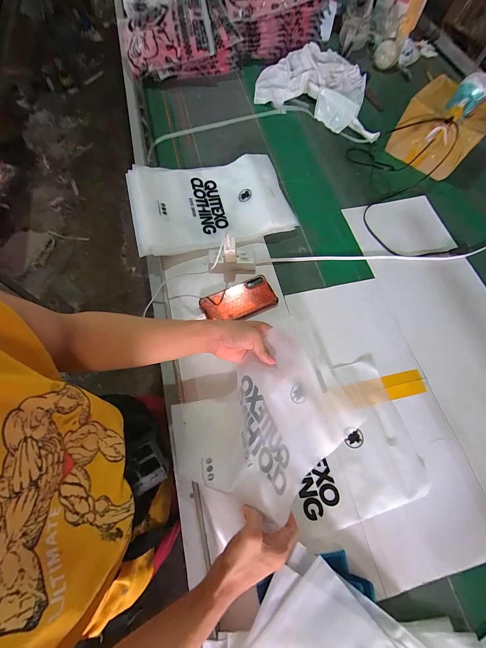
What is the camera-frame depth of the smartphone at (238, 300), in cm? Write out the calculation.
Edge pixels: (204, 316), (272, 289)
Actual size parallel to the image plane: about 16.5 cm
Apparent size = sqrt((272 - 204)^2 + (316 - 289)^2) = 73 px
Focal length: about 270 px
Distance from the camera = focal length * actual size / apparent size = 270 * 16.5 / 73 = 61.0 cm
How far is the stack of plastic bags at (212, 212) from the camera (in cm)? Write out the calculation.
Edge pixels: (131, 214), (282, 190)
Actual size parallel to the image plane: about 39.8 cm
Apparent size = sqrt((282 - 131)^2 + (214 - 190)^2) = 153 px
Distance from the camera = focal length * actual size / apparent size = 270 * 39.8 / 153 = 70.2 cm
